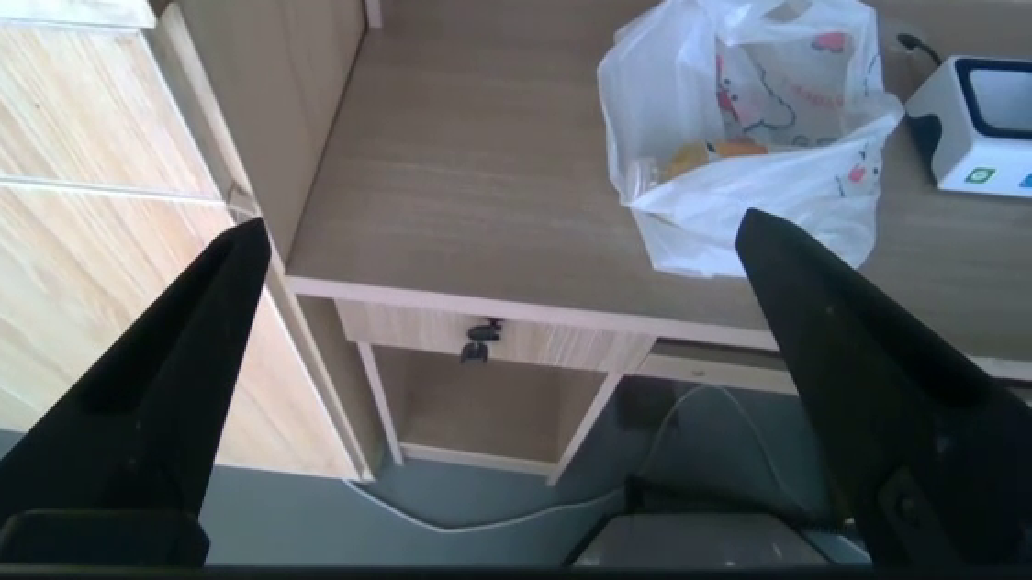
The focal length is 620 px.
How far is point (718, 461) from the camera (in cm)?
107.0
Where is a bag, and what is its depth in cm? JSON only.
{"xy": [751, 114], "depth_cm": 58.3}
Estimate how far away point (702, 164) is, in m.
0.476
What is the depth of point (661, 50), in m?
0.568
